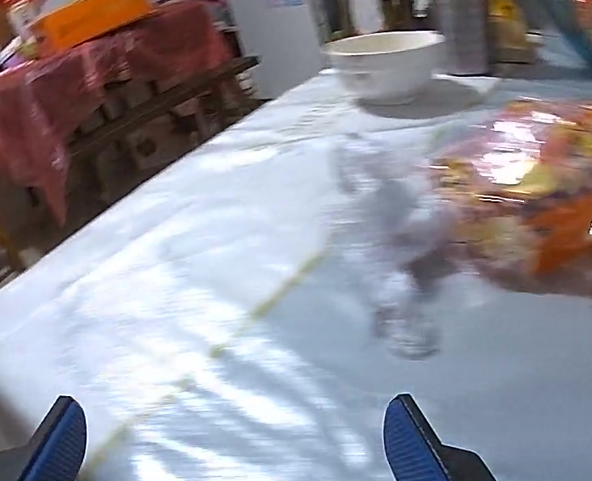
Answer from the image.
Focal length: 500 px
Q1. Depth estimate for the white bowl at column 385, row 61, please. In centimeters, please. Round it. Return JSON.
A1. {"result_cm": 40}

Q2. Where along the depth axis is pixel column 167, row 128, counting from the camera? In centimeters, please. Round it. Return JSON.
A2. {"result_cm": 218}

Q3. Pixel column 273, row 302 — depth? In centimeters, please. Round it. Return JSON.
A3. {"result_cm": 23}

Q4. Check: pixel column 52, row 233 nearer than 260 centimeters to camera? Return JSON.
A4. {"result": true}

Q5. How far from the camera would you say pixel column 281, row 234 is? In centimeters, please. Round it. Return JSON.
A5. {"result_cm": 28}

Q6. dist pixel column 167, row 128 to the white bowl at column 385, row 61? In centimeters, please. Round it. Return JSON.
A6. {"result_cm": 193}

